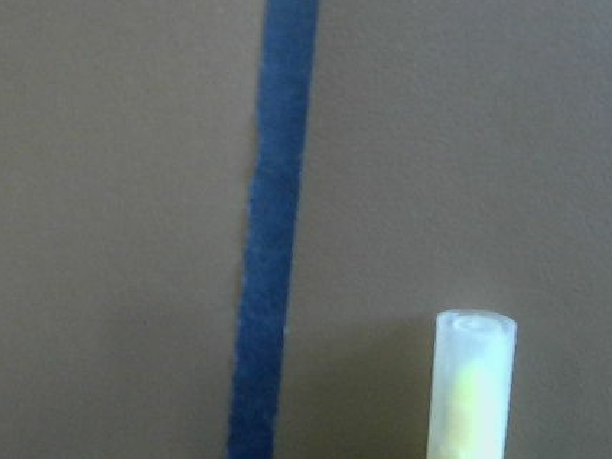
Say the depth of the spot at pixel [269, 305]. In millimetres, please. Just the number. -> 141
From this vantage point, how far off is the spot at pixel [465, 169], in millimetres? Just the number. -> 132
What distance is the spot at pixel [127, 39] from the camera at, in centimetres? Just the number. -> 13.2
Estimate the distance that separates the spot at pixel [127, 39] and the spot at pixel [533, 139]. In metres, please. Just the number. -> 0.082
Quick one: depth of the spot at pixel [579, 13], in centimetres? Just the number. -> 12.4
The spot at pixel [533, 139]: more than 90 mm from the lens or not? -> yes
